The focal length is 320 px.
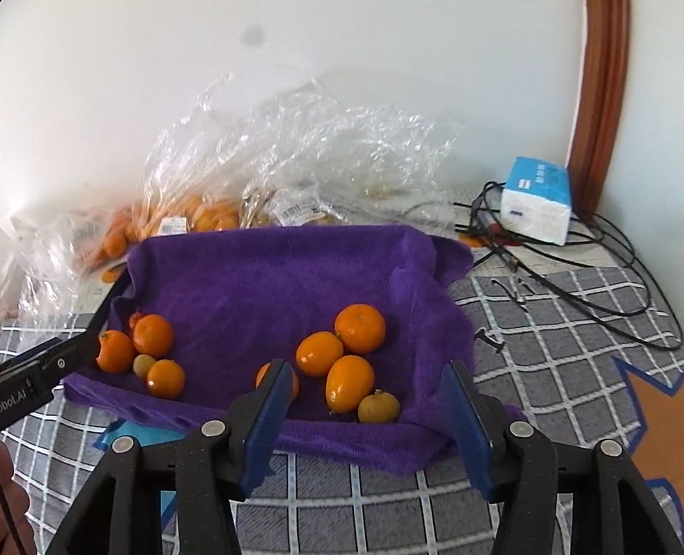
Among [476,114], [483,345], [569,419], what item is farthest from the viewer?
[476,114]

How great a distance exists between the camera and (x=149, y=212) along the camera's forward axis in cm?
40.2

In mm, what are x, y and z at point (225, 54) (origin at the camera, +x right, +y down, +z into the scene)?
(-164, -301, 338)

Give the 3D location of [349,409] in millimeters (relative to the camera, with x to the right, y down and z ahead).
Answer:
(4, 89, 205)

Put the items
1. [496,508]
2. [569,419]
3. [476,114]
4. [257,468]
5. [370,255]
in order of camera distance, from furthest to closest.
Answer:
[476,114]
[370,255]
[569,419]
[496,508]
[257,468]

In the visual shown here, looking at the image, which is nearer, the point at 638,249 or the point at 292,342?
the point at 292,342

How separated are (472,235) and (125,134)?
1.767ft

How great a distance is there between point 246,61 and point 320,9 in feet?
0.396

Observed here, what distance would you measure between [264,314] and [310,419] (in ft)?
0.375

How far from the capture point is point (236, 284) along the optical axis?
1.070ft

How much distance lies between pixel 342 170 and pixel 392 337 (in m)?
0.225

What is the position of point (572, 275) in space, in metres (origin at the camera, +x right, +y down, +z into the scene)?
(0.256, -0.003, 0.292)

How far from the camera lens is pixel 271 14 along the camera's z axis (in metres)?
0.308

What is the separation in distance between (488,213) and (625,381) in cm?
27.2

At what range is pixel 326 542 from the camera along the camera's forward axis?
14.9cm

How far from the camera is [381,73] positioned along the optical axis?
0.368 metres

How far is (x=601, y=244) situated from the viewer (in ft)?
1.111

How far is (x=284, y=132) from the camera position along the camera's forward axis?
0.385m

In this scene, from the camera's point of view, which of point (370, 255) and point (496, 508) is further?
point (370, 255)

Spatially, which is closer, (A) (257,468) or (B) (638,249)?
(A) (257,468)

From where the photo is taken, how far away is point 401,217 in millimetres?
375

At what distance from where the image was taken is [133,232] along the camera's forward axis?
0.418 meters

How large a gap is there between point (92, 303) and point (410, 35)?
54.9 centimetres
